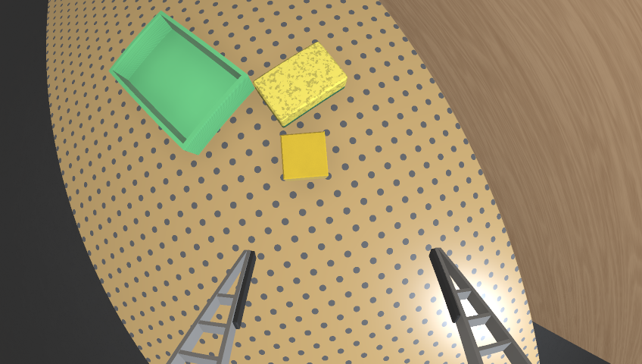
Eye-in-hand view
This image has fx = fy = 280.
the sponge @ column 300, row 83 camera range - 30.3 cm
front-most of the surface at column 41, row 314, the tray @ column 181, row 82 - The tray @ column 181, row 82
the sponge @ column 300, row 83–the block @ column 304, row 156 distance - 8.7 cm
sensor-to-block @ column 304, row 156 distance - 28.6 cm
